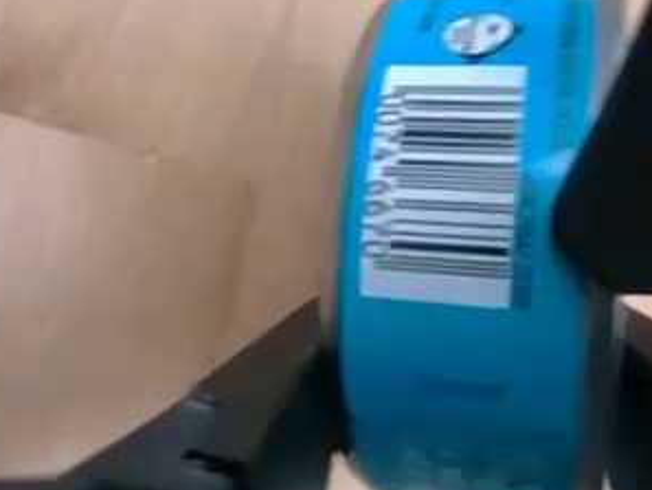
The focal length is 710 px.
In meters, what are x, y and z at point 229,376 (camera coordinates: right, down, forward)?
(-0.010, 0.014, 0.078)

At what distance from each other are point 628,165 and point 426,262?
0.082 feet

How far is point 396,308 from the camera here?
8.3cm

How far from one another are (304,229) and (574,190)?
0.074m

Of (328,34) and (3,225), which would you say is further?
(328,34)

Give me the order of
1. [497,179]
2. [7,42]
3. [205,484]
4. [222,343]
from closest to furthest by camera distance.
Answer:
[205,484] → [497,179] → [7,42] → [222,343]

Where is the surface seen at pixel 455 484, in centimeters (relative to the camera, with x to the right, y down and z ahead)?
(1.7, 3.0, 9.1)

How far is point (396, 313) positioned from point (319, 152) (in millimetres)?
64

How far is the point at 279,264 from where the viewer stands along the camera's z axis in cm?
13.7

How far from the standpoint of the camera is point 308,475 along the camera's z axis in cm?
8.1

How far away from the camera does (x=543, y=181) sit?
7.8 cm

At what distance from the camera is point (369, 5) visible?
0.147 meters

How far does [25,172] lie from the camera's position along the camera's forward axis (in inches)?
4.45

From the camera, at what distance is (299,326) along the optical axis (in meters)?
0.092

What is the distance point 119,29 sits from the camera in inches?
4.72

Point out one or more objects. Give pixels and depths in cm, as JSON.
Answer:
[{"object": "blue tin", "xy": [470, 251], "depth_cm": 8.0}]

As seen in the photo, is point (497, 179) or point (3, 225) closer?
point (497, 179)
